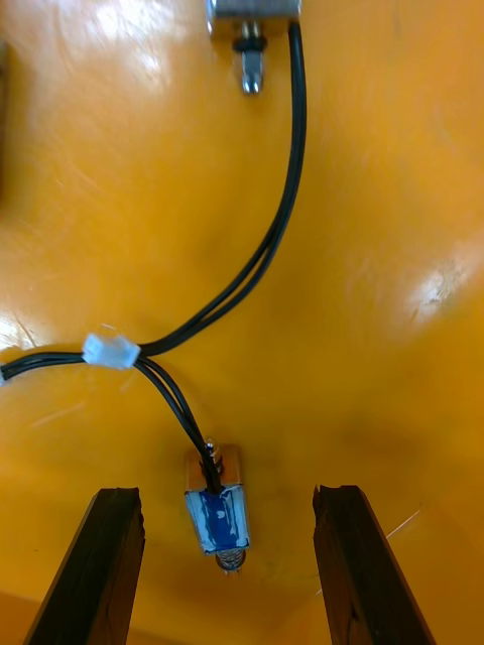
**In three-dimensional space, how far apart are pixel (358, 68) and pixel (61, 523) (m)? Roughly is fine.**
0.15

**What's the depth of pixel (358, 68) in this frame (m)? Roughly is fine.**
0.08

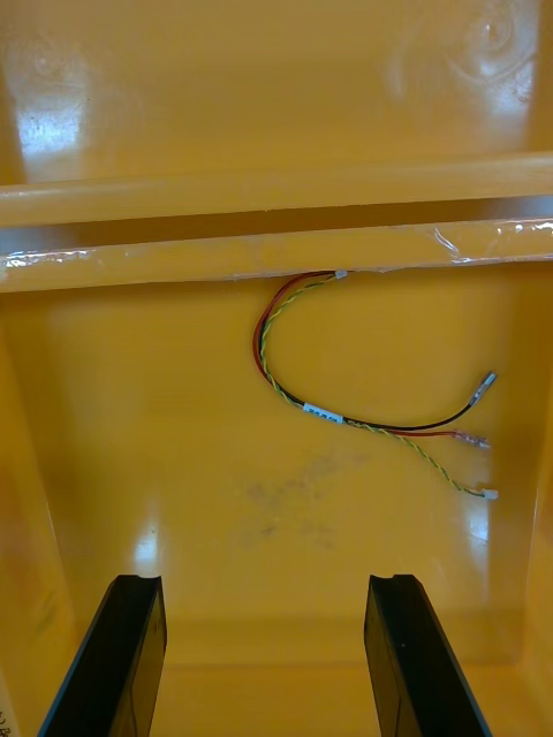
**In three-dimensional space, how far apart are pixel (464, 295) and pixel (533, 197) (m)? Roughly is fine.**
0.08

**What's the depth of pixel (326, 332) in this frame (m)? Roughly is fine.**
0.25

